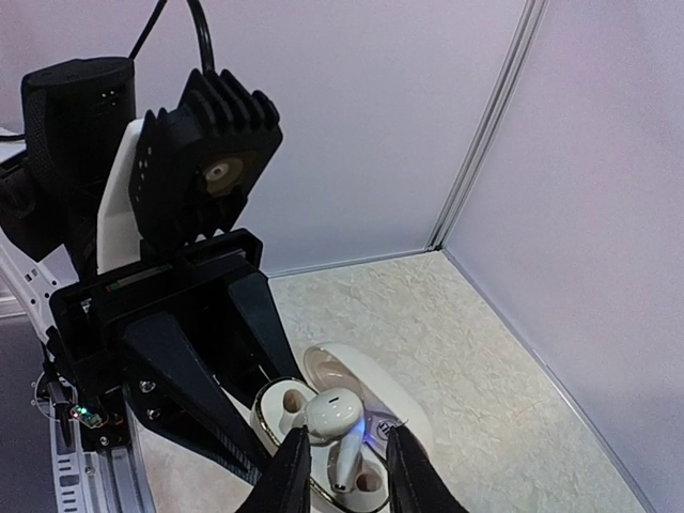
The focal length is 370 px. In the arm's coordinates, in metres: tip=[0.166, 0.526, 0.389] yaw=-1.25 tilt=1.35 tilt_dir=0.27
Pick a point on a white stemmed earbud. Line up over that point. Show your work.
White stemmed earbud: pixel (333, 416)
Spot straight below the gripper: (348, 442)
Error right in the picture ≈ -0.005 m
Error up in the picture ≈ 0.005 m
Picture right, in the arm's axes = (cos(yaw), sin(yaw)) = (cos(-1.25), sin(-1.25)) = (0.315, -0.949)
Picture up, in the arm's axes = (-sin(yaw), cos(yaw)) = (0.949, 0.315)
Move = error right × picture right + error up × picture up = -0.005 × (0.315, -0.949) + 0.005 × (0.949, 0.315) = (0.003, 0.006) m
New position = tip + move = (0.166, 0.526) + (0.003, 0.006) = (0.169, 0.532) m
Length of the move = √(0.003² + 0.006²) = 0.007 m
Lined up before the move (within 0.02 m)? 0.007 < 0.02, so yes
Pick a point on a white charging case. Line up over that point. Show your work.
White charging case: pixel (333, 363)
Spot straight below the gripper: (348, 442)
Error right in the picture ≈ -0.004 m
Error up in the picture ≈ 0.025 m
Picture right, in the arm's axes = (cos(yaw), sin(yaw)) = (cos(-1.25), sin(-1.25)) = (0.315, -0.949)
Picture up, in the arm's axes = (-sin(yaw), cos(yaw)) = (0.949, 0.315)
Move = error right × picture right + error up × picture up = -0.004 × (0.315, -0.949) + 0.025 × (0.949, 0.315) = (0.022, 0.012) m
New position = tip + move = (0.166, 0.526) + (0.022, 0.012) = (0.188, 0.538) m
Length of the move = √(0.022² + 0.012²) = 0.025 m
Lined up before the move (within 0.02 m)? 0.025 ≥ 0.02, so no
